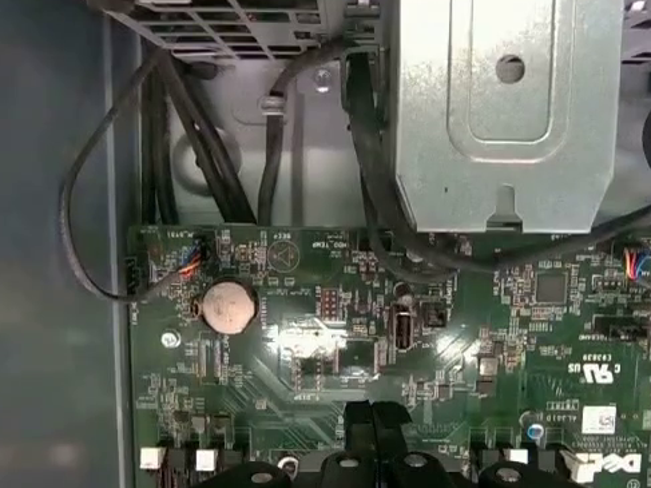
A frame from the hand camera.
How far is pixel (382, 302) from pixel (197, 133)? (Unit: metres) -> I'd say 0.097 m.
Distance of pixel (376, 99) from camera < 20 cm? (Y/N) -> Y.
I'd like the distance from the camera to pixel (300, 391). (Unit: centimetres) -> 21.1 cm, roughly.
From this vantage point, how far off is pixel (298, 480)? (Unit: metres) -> 0.116 m or so.
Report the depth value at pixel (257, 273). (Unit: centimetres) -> 20.5 cm or so.
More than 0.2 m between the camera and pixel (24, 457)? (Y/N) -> N.
